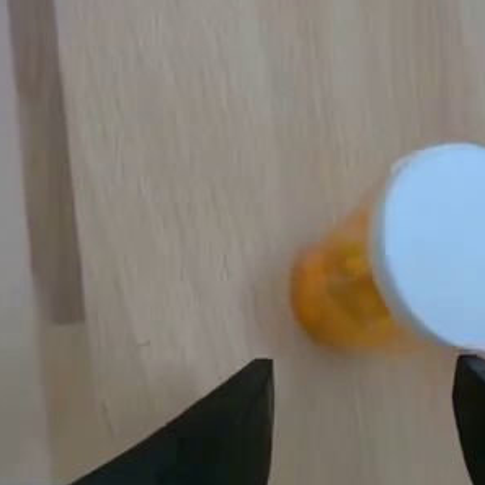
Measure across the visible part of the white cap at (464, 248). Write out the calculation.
Physical span ~ 4.4 cm
Edges: (464, 144), (464, 348)
Apparent span = 348 - 144 = 204 px
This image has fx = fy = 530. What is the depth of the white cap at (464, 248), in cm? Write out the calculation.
Distance = focal length * physical span / apparent span = 530 * 4.4 / 204 = 11.4 cm
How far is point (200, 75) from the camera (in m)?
0.16
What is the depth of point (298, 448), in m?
0.16
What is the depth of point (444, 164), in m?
0.11
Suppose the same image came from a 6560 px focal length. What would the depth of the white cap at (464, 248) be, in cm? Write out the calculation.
Distance = focal length * physical span / apparent span = 6560 * 4.4 / 204 = 141.5 cm
